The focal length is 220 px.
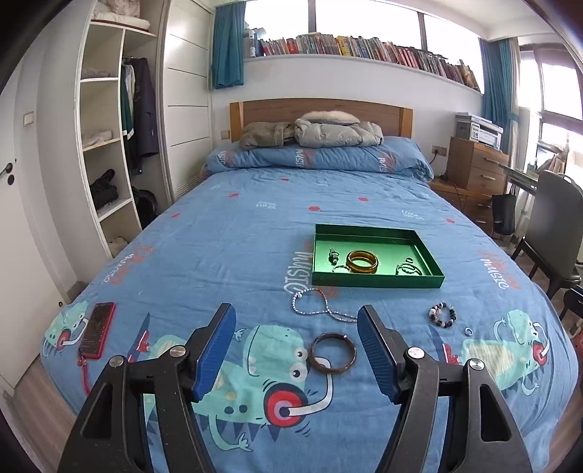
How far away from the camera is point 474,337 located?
12.16 inches

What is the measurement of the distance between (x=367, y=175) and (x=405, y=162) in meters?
0.323

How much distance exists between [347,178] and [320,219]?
23.29 inches

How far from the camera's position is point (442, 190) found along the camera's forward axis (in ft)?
4.891

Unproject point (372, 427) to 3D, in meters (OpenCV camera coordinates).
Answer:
(0.104, 0.244, 0.219)

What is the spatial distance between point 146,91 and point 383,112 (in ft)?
5.886

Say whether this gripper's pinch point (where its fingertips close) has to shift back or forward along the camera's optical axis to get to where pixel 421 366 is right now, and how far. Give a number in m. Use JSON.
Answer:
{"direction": "back", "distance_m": 0.065}

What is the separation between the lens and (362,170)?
1363mm

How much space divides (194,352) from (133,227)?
1478 millimetres

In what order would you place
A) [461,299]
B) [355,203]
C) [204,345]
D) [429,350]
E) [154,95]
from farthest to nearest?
[154,95] > [355,203] > [461,299] > [429,350] > [204,345]

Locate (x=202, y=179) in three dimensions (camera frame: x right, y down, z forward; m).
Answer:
(-0.673, -0.491, 1.462)

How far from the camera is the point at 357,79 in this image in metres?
1.451

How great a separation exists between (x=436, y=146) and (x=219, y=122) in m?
2.048

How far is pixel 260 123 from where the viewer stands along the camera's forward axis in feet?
4.667

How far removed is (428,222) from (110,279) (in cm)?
108.5

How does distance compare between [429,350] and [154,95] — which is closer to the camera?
[429,350]

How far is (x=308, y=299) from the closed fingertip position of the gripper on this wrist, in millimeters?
303

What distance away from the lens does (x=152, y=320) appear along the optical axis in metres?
0.375

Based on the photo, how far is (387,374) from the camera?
0.074 meters

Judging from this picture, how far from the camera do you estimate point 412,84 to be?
1.393 m

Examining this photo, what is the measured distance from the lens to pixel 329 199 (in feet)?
2.973

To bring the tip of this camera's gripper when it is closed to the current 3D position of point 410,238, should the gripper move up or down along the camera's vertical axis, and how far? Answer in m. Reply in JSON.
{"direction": "up", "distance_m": 0.062}

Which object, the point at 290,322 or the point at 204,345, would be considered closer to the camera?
the point at 204,345

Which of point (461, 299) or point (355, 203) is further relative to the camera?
point (355, 203)

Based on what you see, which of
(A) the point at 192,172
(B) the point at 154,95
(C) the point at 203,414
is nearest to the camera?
(C) the point at 203,414

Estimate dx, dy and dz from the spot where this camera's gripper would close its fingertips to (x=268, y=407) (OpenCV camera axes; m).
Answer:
(-0.039, 0.189, 0.124)

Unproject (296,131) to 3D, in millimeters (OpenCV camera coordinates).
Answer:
(-1, -759, 1330)
